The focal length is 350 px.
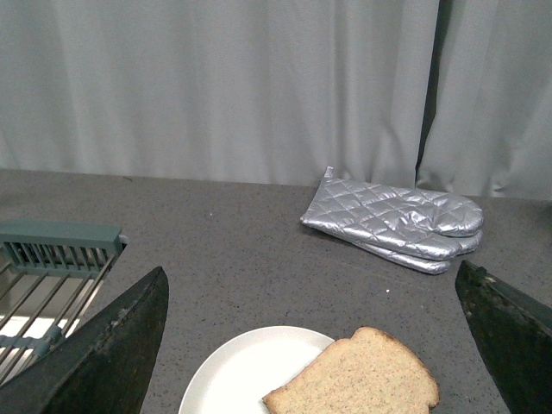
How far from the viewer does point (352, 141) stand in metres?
0.601

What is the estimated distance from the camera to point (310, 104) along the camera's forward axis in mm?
570

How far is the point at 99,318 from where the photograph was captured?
0.245 feet

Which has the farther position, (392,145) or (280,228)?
(392,145)

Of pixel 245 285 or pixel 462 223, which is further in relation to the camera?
pixel 462 223

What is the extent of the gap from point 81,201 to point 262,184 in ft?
1.051

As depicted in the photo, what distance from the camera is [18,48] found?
550 millimetres

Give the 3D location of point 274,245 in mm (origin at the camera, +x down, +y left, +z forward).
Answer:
(50, 2, 511)

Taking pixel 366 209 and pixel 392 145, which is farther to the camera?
pixel 392 145

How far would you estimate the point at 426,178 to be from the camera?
62.5 centimetres

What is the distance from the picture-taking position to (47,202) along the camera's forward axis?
59.0 centimetres

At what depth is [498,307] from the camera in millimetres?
81

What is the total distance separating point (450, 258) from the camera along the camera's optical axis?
0.462 metres

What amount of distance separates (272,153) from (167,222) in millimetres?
218

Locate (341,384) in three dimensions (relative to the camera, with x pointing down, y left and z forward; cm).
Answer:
(15.6, -5.9, 31.0)

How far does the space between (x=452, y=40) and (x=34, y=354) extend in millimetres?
675

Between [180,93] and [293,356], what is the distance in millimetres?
447

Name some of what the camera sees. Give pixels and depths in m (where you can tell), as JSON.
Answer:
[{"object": "teal-rimmed wire rack", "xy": [52, 276]}, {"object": "bread", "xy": [358, 383], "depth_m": 0.309}]
